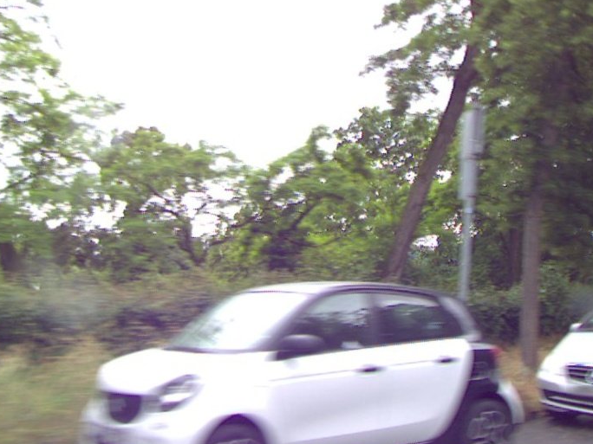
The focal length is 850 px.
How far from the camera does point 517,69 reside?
43.2ft

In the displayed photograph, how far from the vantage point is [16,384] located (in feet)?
26.3

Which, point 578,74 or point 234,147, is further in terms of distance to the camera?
point 234,147

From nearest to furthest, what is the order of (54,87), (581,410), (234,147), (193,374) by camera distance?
(193,374) → (581,410) → (234,147) → (54,87)

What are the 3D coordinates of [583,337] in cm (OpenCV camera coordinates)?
(324, 128, 1011)

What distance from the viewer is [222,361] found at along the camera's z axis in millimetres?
5812

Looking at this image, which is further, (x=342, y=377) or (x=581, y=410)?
(x=581, y=410)

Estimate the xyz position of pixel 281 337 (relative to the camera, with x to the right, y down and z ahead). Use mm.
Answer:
(-119, 788, 6072)

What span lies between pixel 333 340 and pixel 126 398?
5.19 feet

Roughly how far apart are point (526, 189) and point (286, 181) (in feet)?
19.0

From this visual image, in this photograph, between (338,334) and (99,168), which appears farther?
(99,168)

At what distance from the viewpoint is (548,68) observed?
13.1 metres

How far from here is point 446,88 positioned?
64.3 ft

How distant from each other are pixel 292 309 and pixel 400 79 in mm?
11586

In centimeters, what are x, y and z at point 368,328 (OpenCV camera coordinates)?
(53, 79, 659)

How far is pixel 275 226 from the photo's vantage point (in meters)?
18.9

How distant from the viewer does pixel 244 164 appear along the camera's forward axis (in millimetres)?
17878

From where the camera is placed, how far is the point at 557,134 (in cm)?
1377

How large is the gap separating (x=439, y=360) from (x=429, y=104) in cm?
1411

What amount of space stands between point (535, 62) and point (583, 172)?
181 cm

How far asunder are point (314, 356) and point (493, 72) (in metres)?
9.82

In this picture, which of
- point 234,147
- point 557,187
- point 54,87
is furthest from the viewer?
point 54,87

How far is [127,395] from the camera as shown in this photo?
5900 millimetres
